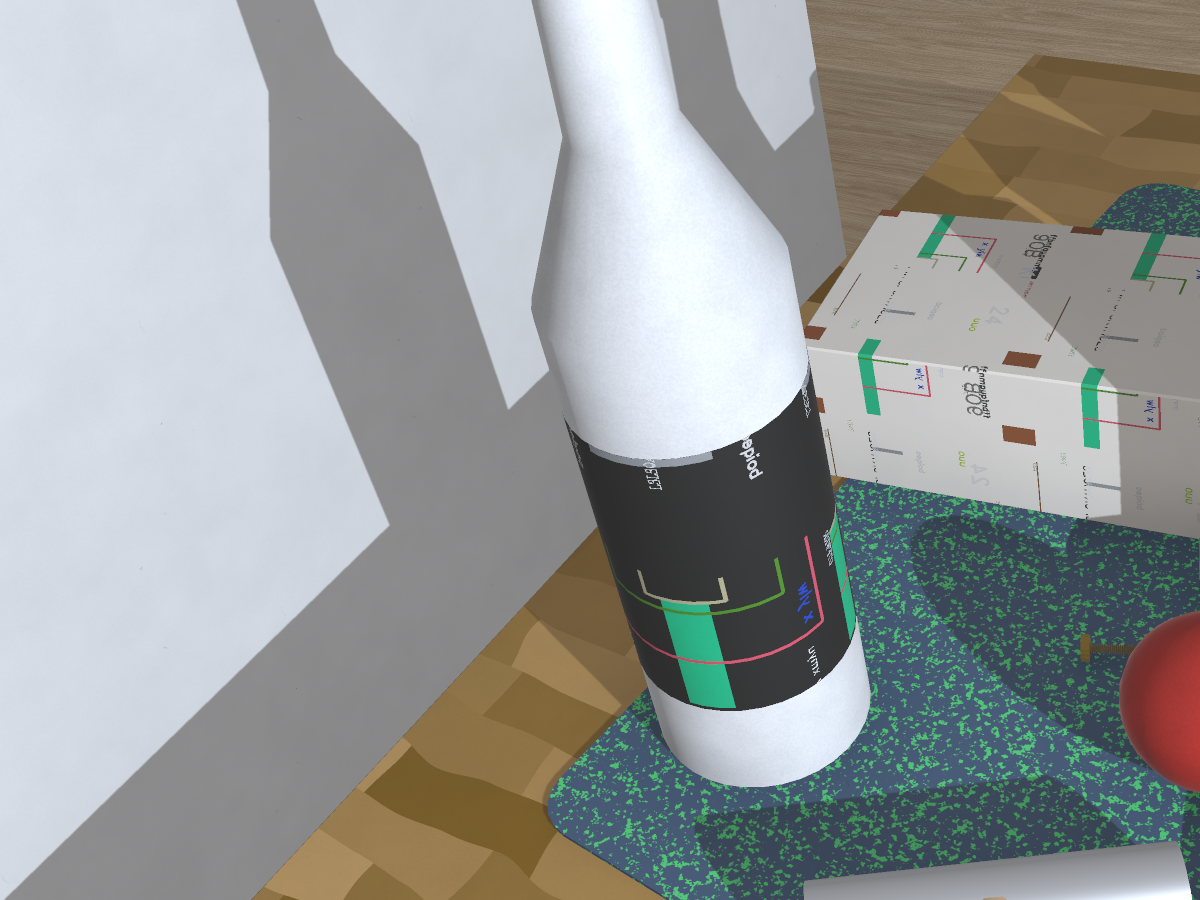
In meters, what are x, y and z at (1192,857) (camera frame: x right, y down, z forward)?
(0.181, 0.125, 0.514)

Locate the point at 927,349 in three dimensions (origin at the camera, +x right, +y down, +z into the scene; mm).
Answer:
(122, -37, 623)

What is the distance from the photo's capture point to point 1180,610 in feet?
1.93

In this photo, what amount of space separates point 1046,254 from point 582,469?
24.1cm

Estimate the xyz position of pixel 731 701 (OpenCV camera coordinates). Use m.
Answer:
(0.043, 0.081, 0.544)

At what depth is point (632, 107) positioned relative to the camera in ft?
1.42

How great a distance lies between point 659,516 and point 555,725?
15.0cm

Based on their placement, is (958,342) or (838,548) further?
(958,342)

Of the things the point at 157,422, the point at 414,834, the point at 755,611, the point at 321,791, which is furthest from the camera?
the point at 321,791

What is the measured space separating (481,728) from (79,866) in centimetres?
21.8

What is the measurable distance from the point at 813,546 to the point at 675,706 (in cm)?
8.1

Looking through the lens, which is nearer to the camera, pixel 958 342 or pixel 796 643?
pixel 796 643

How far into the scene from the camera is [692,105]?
929 millimetres

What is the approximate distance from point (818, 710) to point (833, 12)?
2547 mm

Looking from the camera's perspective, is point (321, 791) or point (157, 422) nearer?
point (157, 422)

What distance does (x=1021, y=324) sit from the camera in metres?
0.62

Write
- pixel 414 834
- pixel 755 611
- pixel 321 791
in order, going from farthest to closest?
pixel 321 791
pixel 414 834
pixel 755 611

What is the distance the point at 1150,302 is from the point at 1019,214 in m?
0.19

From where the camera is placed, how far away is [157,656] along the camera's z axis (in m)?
0.73

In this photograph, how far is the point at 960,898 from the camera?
49.2cm

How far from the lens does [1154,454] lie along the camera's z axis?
23.38 inches

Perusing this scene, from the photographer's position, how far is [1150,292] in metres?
0.62

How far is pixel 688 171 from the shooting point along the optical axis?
1.463ft
